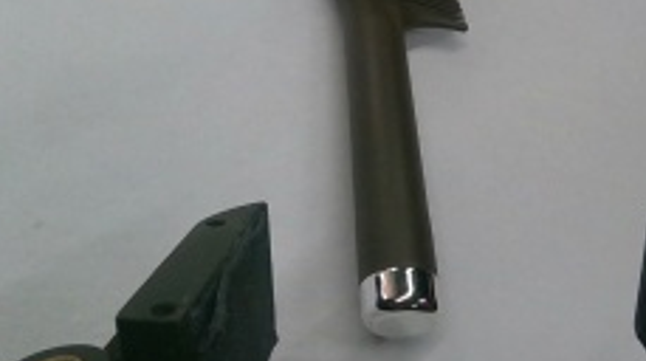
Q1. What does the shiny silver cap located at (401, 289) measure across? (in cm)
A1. 1.7 cm

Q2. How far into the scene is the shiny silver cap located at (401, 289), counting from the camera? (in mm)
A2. 140 mm

